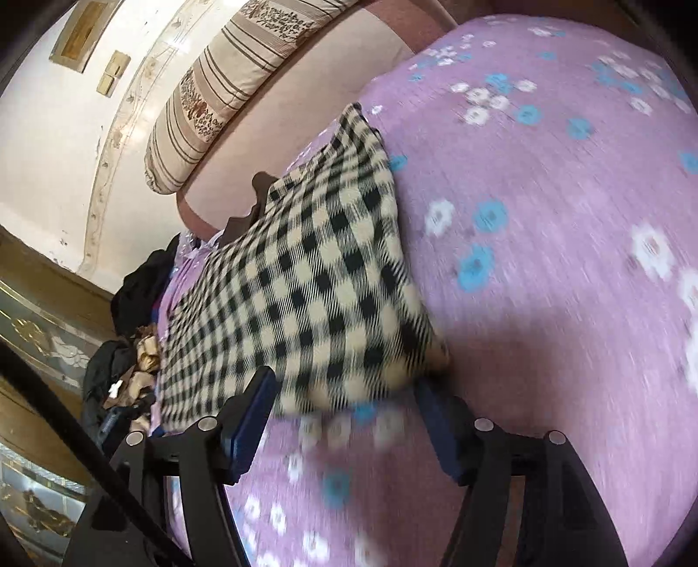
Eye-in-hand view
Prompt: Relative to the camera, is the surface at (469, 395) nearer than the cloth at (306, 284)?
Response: yes

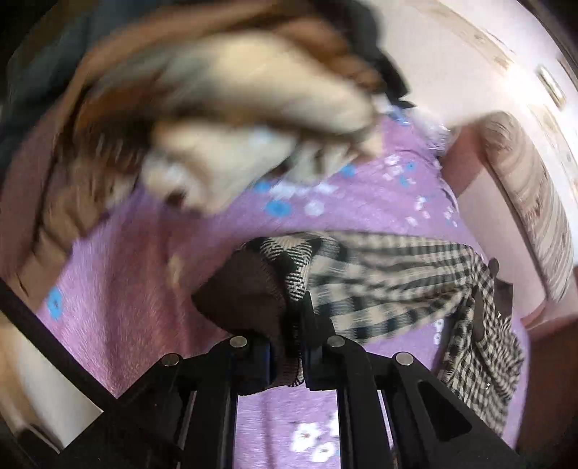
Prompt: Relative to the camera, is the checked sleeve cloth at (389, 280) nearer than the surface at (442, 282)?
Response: yes

